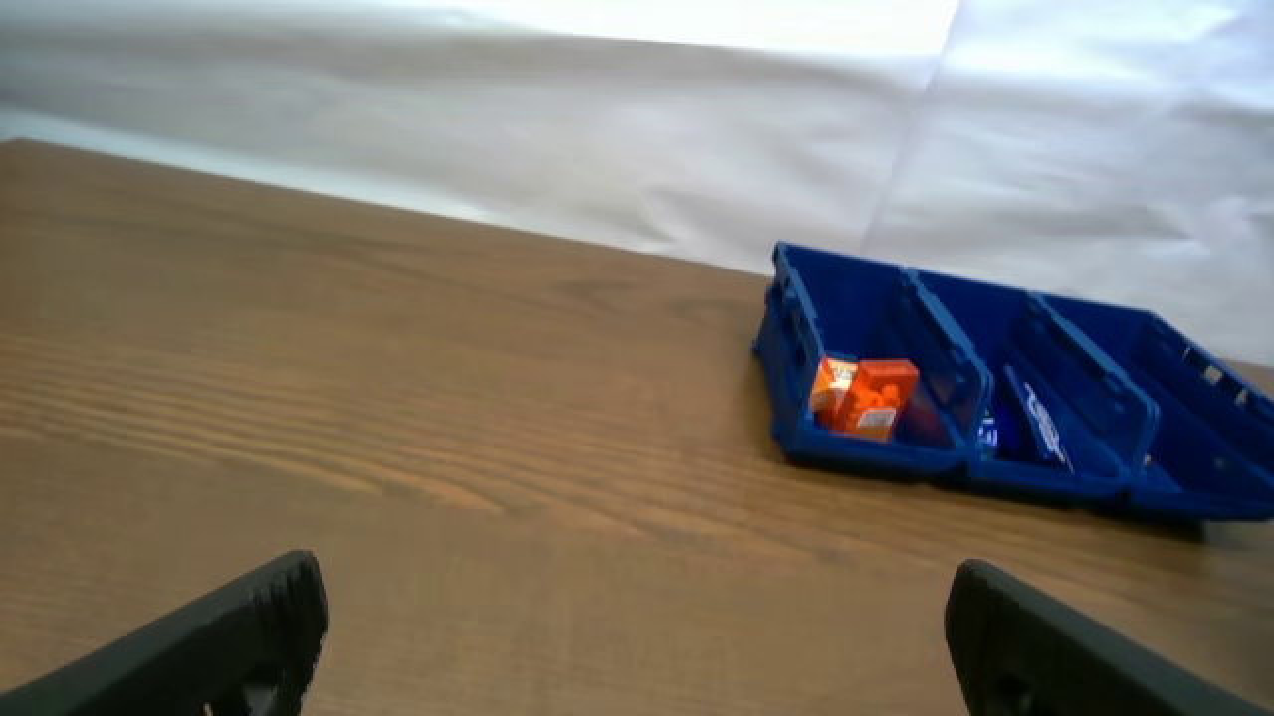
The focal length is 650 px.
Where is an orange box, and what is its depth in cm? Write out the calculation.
Pixel: (878, 396)
Endpoints: (859, 436), (893, 360)
Apparent size = sqrt((893 - 859)^2 + (436 - 360)^2) = 83 px
Actual size: about 5.0 cm
Depth = focal length * actual size / apparent size = 650 * 5.0 / 83 = 39.2 cm
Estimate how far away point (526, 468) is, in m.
0.352
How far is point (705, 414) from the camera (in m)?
0.423
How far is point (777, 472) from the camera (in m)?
0.386
